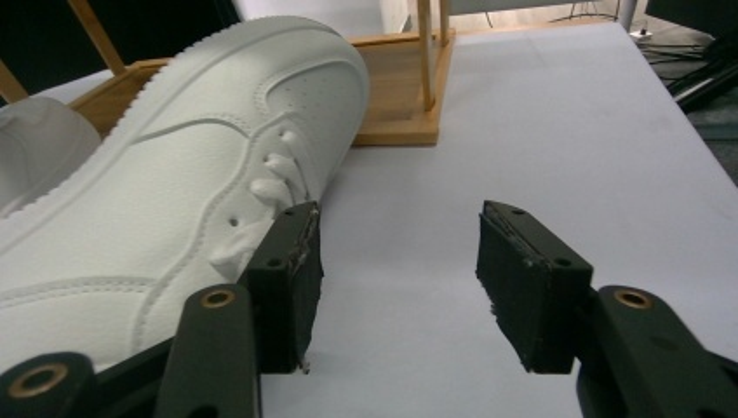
Say the depth of the spot at (651, 131). [cm]
24.9 cm.
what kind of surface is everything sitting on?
a plain white tabletop
How far does the spot at (161, 204) lie from the point of view of this shot? [cm]
12.8 cm.
How far is it from the tipped sneaker seen at (174, 190) over to the spot at (98, 39)? [cm]
51.6 cm.
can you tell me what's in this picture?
a black two-fingered gripper is open over a white table, with a white sneaker on its side at the left, part of another white shoe at the edge, and a wooden rack behind.
Depth-wise, the spot at (98, 39) or the tipped sneaker seen at (174, 190): which comes first?
The tipped sneaker seen at (174, 190).
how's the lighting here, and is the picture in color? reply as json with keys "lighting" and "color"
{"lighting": "soft indoor light, a bit dim", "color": true}
